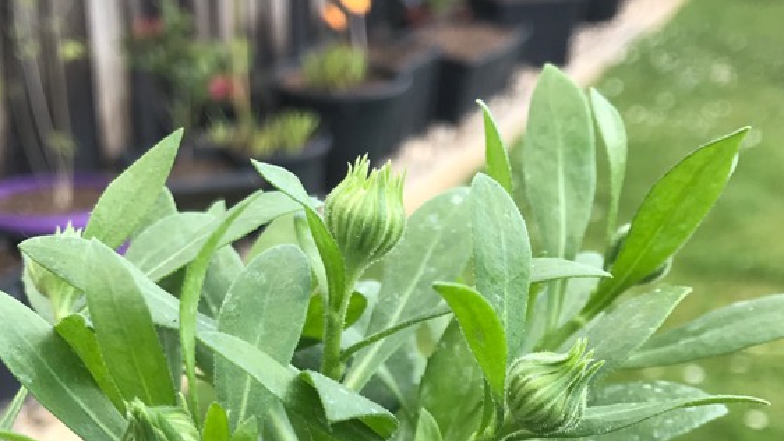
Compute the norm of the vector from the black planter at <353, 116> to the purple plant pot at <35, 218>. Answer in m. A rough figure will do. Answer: 1.1
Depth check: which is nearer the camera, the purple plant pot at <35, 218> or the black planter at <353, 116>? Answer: purple plant pot
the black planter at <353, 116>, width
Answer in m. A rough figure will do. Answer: 0.3
